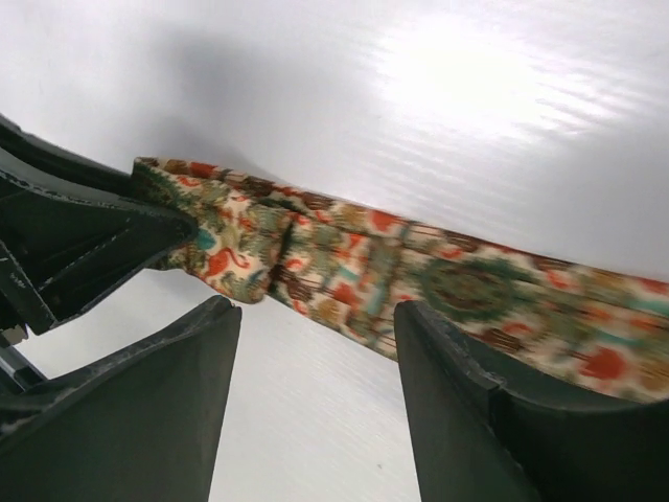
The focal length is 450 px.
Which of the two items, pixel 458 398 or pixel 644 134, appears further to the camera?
pixel 644 134

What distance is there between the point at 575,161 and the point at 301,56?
130 mm

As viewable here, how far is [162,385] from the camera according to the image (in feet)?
0.26

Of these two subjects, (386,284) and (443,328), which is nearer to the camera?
(443,328)

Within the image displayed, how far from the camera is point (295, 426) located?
26.1cm

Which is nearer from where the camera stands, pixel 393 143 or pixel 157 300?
pixel 393 143

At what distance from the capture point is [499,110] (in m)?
0.18

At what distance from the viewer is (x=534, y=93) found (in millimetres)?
172

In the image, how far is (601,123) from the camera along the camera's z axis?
164 mm

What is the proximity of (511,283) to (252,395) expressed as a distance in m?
0.17

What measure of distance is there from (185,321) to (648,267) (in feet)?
0.53

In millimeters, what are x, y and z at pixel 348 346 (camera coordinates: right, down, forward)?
(7, 49, 233)

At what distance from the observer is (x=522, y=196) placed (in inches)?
7.12

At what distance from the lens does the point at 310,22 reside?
210 millimetres

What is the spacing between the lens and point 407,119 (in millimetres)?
197

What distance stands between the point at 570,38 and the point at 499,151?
0.05m

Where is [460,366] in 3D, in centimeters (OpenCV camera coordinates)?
(2.4, 2.2, 8.6)

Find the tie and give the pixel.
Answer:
(468, 283)
